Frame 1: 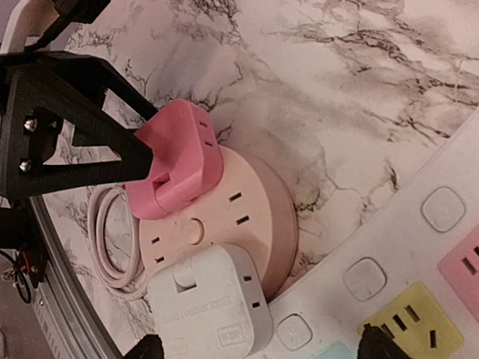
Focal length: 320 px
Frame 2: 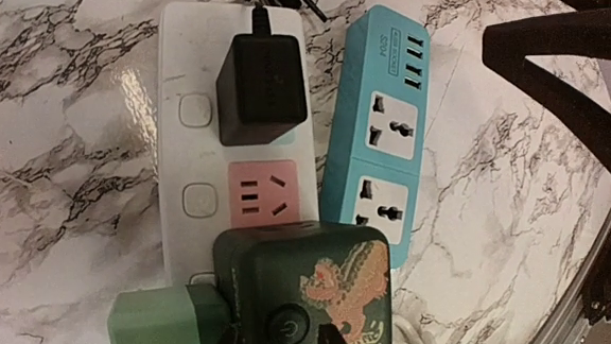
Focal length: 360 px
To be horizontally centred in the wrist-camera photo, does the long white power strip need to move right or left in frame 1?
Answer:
left
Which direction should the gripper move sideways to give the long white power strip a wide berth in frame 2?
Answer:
right
